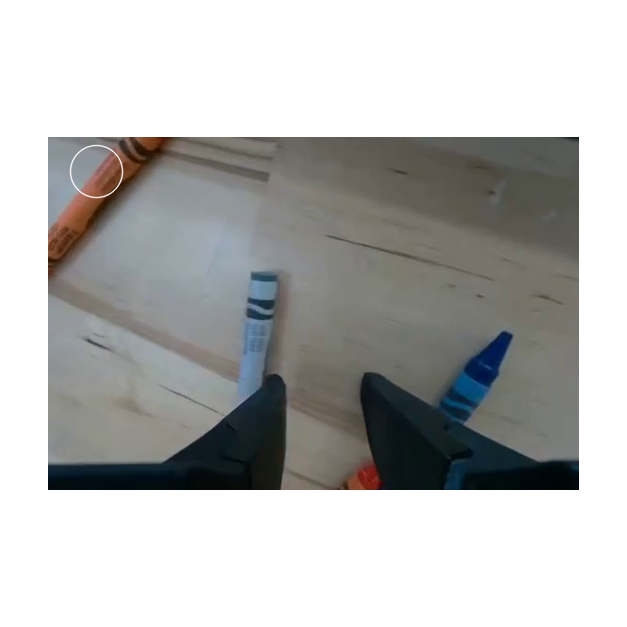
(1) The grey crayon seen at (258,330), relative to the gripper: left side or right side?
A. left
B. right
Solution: A. left
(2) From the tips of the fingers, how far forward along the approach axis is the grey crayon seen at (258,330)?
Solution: 0.4 in
